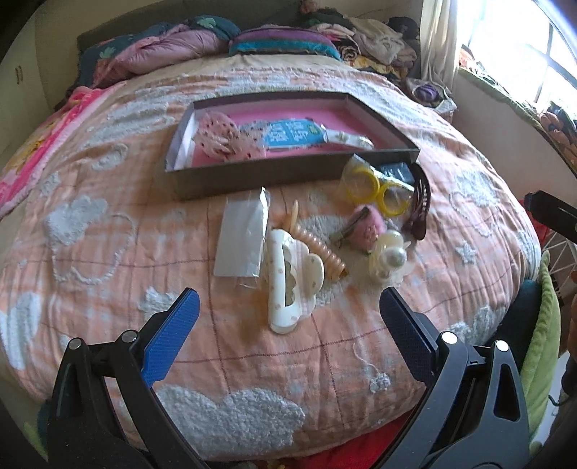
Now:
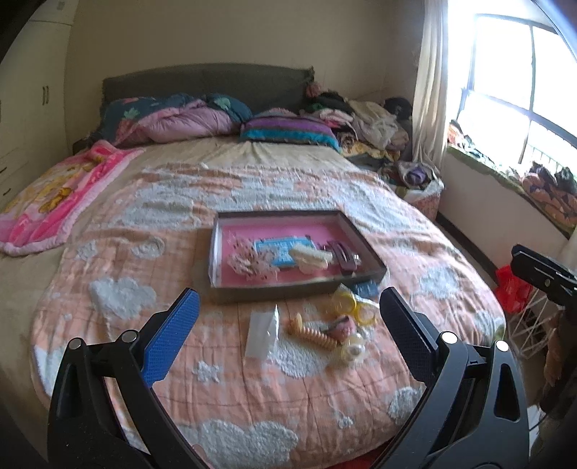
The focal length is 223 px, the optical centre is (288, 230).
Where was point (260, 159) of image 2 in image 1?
[251, 65]
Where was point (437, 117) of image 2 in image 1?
[447, 36]
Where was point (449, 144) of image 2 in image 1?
[461, 67]
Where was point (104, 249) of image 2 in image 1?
[66, 176]
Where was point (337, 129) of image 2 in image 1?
[337, 42]
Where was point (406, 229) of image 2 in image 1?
[428, 126]
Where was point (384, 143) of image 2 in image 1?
[390, 58]
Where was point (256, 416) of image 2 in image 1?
[234, 380]
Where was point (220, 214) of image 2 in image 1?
[196, 103]
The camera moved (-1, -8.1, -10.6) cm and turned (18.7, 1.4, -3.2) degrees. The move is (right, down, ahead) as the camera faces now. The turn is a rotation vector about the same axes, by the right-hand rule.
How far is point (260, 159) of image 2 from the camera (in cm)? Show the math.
In image 1: (251, 65)
Lens distortion: too large to triangulate
Depth by eye: about 94.9 cm
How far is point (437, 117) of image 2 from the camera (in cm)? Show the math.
In image 1: (447, 36)
Lens distortion: too large to triangulate
Depth by eye: about 140.5 cm
